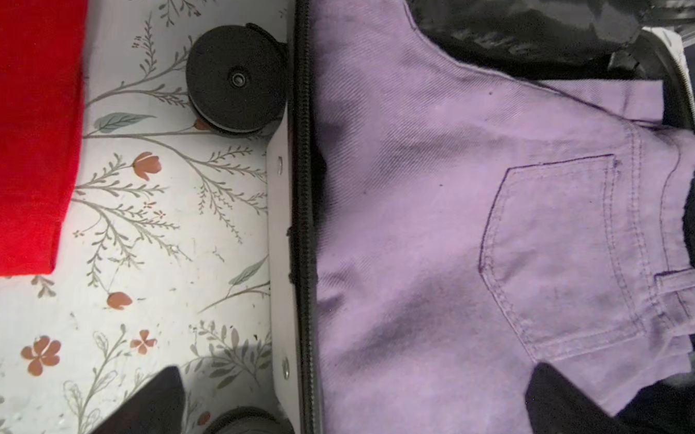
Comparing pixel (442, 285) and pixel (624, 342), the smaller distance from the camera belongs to pixel (442, 285).
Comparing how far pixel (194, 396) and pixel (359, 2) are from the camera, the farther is pixel (194, 396).
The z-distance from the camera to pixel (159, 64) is 223 millimetres.
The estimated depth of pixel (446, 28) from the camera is 243 millimetres.
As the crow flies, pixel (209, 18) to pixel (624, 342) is 366 millimetres.
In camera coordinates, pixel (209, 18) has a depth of 237 millimetres.
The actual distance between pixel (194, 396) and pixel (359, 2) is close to 227 millimetres.
